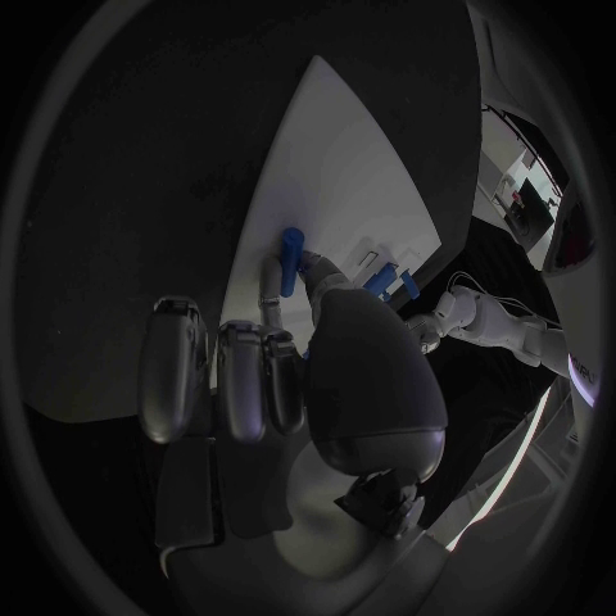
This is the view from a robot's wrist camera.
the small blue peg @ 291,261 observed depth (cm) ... 11.9
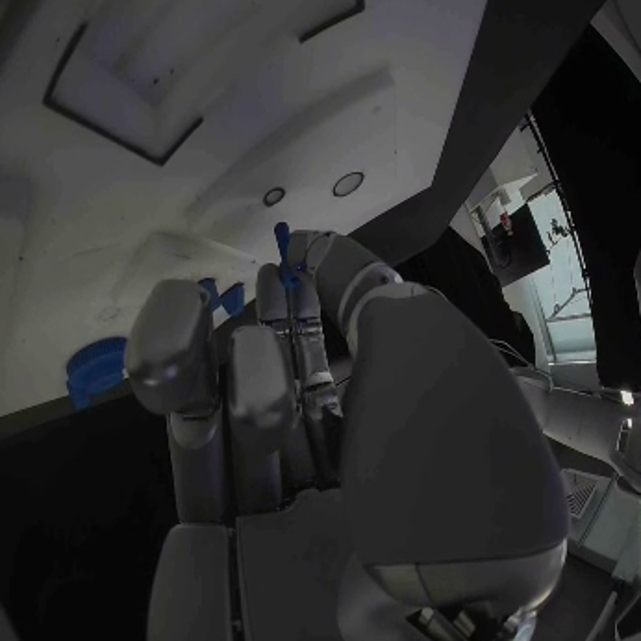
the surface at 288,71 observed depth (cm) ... 6.9
